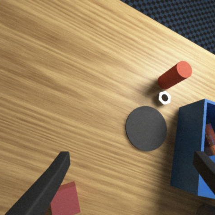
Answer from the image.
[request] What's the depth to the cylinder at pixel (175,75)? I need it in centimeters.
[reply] Roughly 31.3 cm from the viewpoint.
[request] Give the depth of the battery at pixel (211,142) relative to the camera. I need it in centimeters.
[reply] Approximately 32.9 cm.
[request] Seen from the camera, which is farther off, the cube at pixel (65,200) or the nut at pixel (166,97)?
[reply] My answer is the nut.
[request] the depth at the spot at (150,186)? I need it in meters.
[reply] Estimated at 0.317 m.
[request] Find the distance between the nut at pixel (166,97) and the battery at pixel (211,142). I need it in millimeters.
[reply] It comes to 125 mm.
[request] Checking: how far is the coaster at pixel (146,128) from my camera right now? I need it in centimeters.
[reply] 33.5 cm or so.
